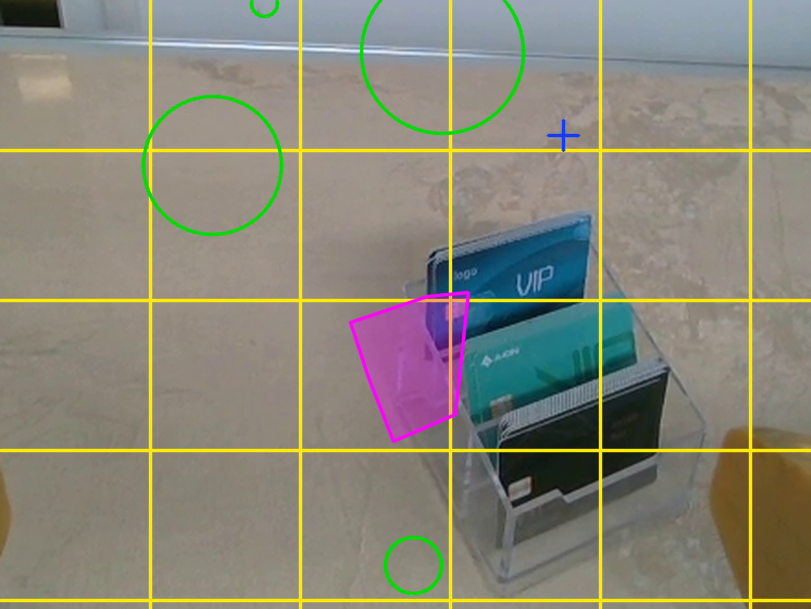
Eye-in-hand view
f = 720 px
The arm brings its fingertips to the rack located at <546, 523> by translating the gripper 81 mm to the right, 175 mm down and 138 mm forward.
